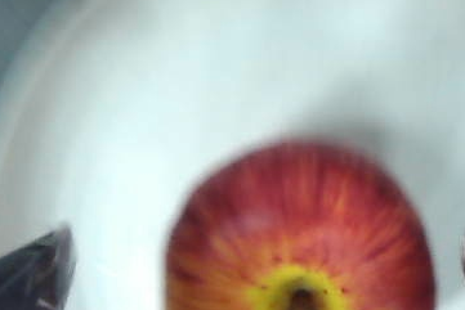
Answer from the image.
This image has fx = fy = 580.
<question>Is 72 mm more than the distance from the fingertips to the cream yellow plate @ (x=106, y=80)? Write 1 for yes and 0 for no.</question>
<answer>0</answer>
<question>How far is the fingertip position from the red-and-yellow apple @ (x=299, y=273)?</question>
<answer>Around 1.3 cm to the red-and-yellow apple @ (x=299, y=273).</answer>
